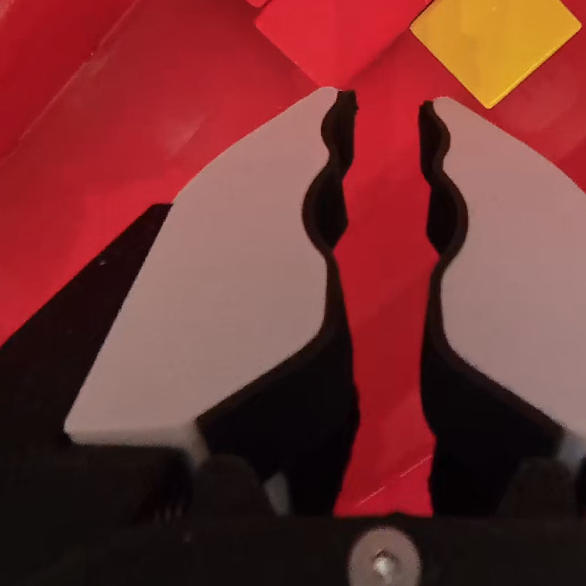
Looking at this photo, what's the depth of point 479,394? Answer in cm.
7.0 cm
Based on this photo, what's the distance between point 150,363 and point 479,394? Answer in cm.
3.7 cm
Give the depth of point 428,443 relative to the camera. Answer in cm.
24.0 cm
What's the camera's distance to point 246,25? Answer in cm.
17.3 cm
